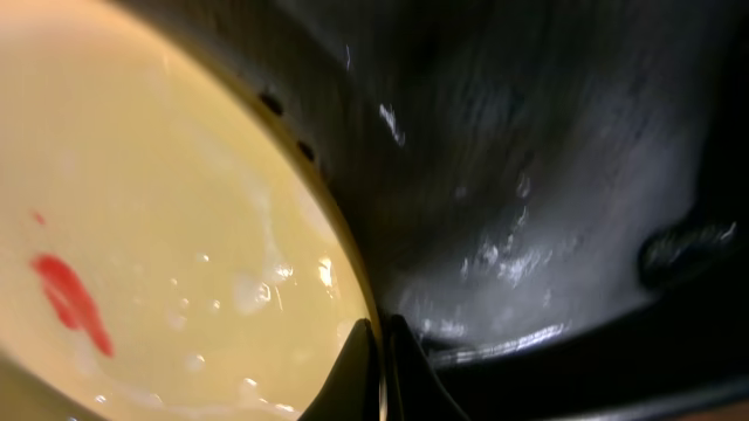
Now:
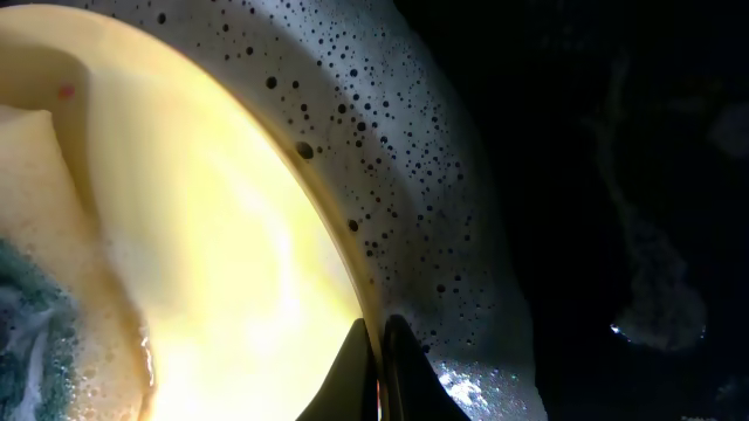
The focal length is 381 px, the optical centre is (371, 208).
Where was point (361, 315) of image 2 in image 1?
moved
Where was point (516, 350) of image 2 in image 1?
moved
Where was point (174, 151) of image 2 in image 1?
out of view
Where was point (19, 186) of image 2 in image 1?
out of view
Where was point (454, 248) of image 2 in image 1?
moved
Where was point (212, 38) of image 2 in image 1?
out of view
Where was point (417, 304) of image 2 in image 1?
moved
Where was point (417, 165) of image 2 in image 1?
moved
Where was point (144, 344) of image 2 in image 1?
out of view
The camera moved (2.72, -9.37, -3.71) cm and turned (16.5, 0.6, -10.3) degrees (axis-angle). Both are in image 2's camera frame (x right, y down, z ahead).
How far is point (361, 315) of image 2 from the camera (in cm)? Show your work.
In image 1: it moved, so can't triangulate
Estimated depth ≈ 9.9 cm
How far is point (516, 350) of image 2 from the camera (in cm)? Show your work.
In image 1: it moved, so can't triangulate
Estimated depth ≈ 9.2 cm
